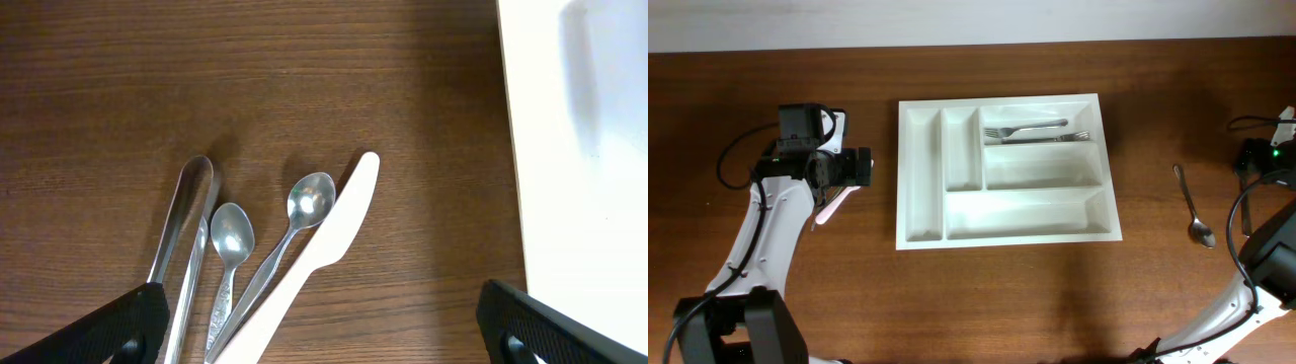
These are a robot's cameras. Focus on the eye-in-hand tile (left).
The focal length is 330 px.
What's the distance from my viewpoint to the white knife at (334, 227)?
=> 20.9 centimeters
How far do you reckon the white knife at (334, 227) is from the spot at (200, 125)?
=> 11.1 centimeters
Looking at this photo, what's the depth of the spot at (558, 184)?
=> 20.8 centimeters
